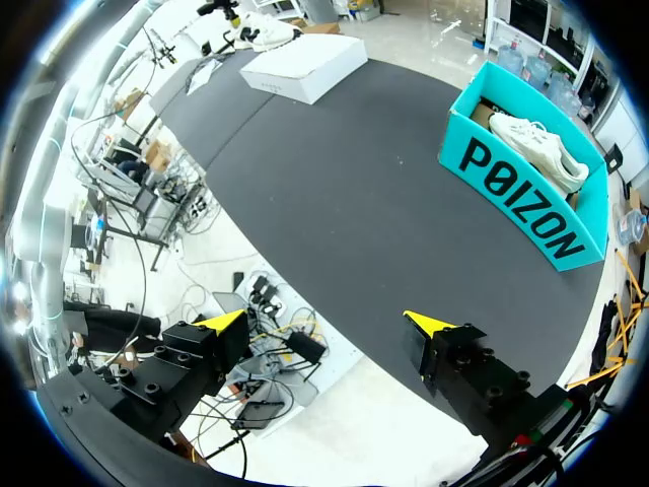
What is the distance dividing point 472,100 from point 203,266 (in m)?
1.845

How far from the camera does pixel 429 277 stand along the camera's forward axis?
36.1 cm

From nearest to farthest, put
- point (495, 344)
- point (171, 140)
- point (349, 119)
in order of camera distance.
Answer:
1. point (495, 344)
2. point (349, 119)
3. point (171, 140)

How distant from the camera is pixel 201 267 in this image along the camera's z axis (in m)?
1.514

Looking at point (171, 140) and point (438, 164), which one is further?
point (171, 140)

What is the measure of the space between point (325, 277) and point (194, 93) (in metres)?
1.352

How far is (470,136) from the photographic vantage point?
0.268 m

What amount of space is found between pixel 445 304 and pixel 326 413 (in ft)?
3.880

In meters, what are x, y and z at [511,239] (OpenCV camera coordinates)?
(0.380, 0.001, 0.319)

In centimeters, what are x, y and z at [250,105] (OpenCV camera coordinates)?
(-27.6, -49.2, 64.0)

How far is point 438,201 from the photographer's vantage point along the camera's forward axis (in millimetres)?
385

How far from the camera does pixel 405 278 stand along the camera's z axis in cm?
37.4

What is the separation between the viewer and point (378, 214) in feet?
1.364

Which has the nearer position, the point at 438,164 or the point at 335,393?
the point at 438,164

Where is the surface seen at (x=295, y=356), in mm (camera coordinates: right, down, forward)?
(-166, 629, 1025)

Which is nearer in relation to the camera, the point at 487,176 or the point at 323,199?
the point at 487,176

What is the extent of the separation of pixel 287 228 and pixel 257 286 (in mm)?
791

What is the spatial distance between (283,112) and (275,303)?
0.928 meters

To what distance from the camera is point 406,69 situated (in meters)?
0.491

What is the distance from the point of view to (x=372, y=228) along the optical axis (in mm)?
413

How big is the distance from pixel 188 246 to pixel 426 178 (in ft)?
6.164

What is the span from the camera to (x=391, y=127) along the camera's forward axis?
45.2 cm

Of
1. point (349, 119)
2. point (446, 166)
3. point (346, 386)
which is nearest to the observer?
point (446, 166)
